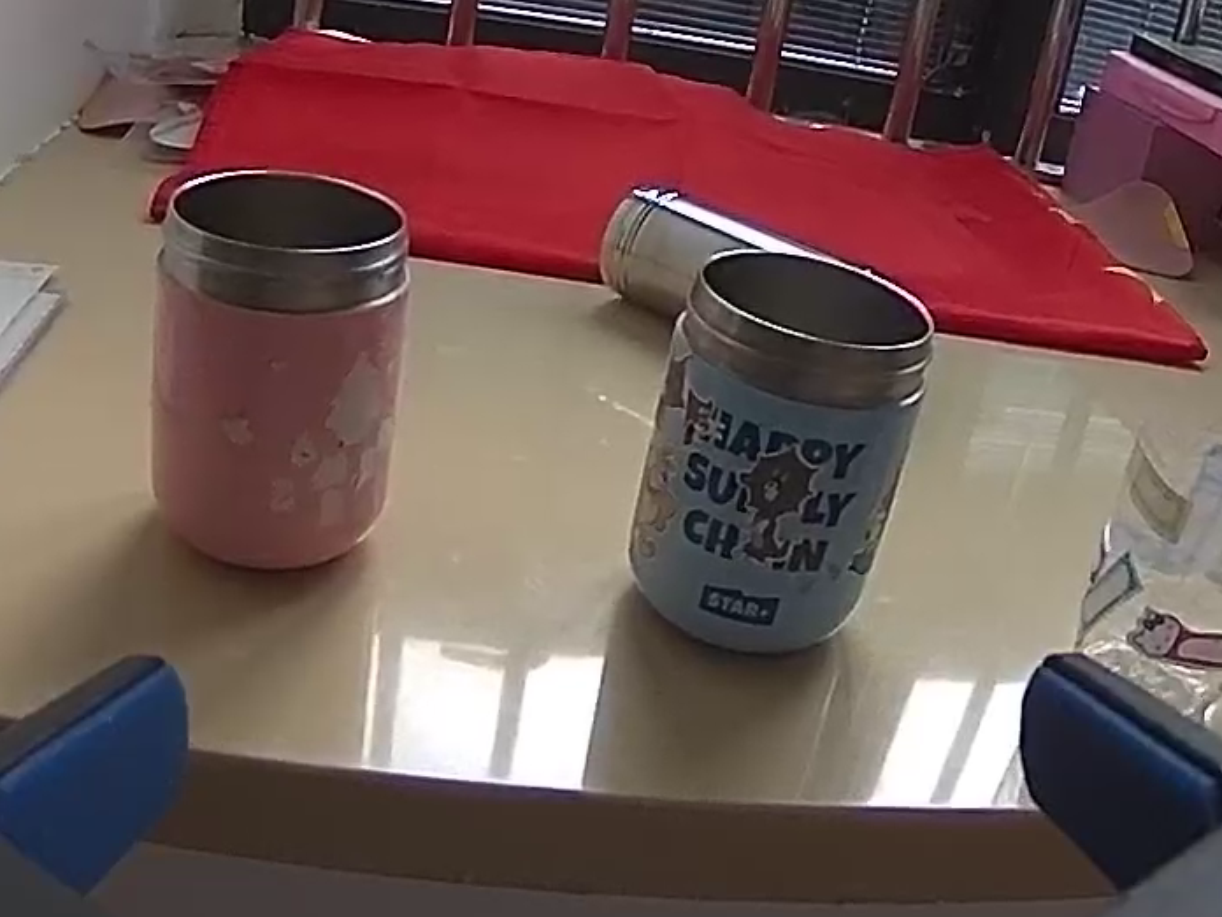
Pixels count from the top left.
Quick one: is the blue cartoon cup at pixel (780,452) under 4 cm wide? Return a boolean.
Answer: false
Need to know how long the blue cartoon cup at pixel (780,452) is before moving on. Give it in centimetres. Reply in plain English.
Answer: 13.5 cm or so.
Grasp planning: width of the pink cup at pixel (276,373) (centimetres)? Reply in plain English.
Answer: Looks like 7.9 cm.
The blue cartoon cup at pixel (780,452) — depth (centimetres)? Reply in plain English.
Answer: Somewhere near 38.5 cm.
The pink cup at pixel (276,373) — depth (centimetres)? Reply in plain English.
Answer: 38.5 cm.
